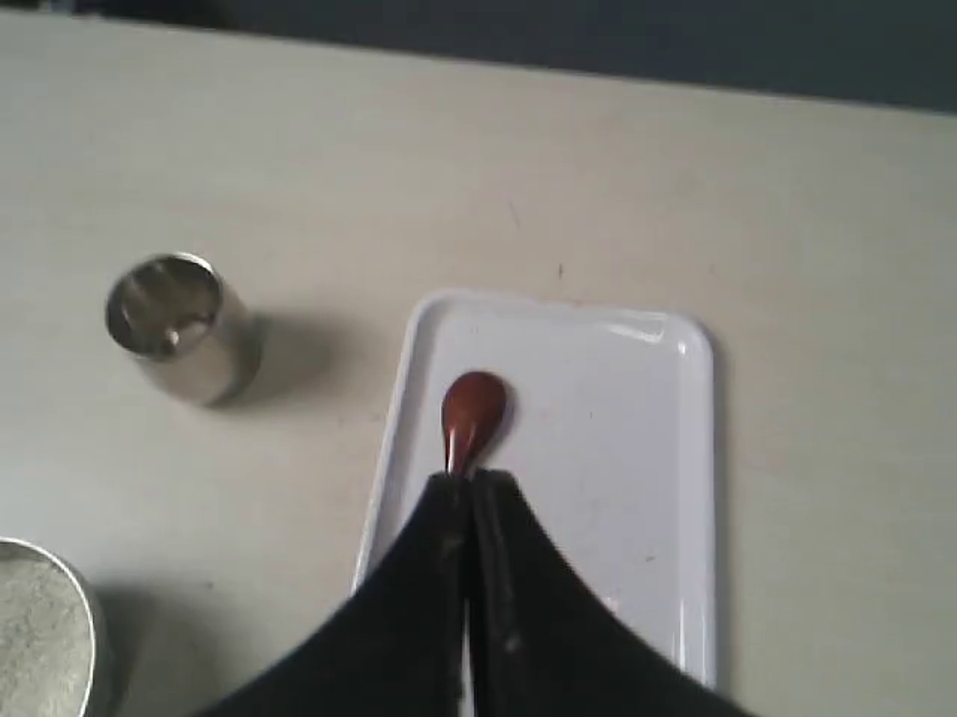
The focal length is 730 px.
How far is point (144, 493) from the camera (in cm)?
45.5
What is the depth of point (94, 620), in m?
0.361
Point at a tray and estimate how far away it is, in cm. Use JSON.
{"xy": [606, 447], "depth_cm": 44.9}
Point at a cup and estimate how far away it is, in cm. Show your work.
Location: (177, 317)
Endpoints: (131, 269), (242, 389)
Size in pixels = √((242 - 131)² + (389 - 269)²) = 163 px
True size ≈ 9.6 cm
Depth = focal length × true size / size in pixels = 730 × 9.6 / 163 = 43.0 cm
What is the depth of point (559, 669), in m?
0.066
